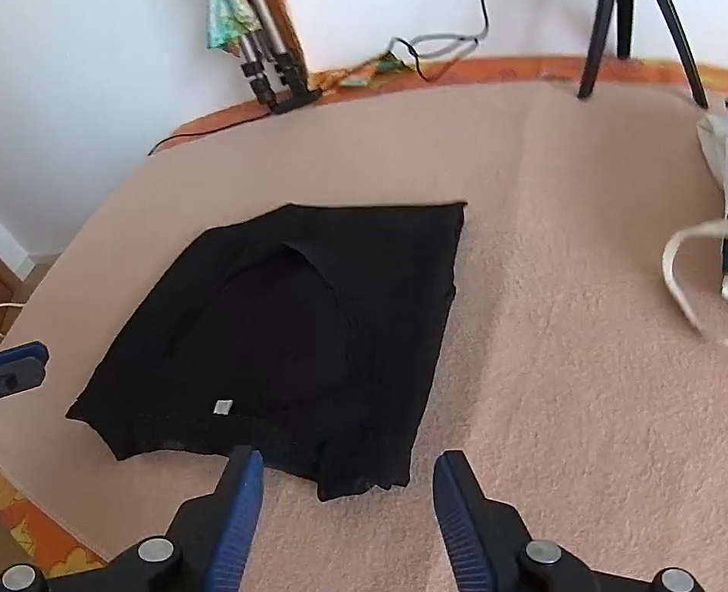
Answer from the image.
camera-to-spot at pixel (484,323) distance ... 10.3 in
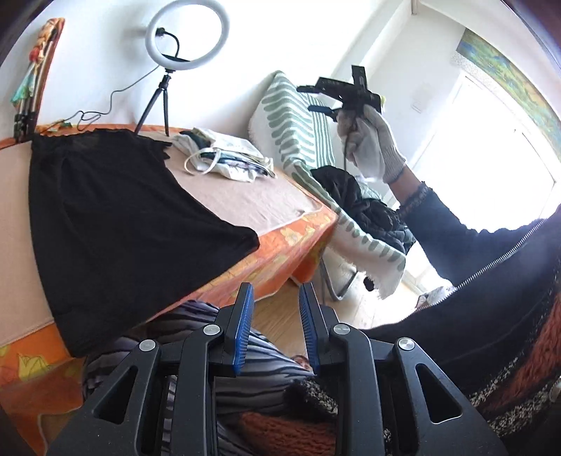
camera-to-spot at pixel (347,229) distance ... 31.9 in
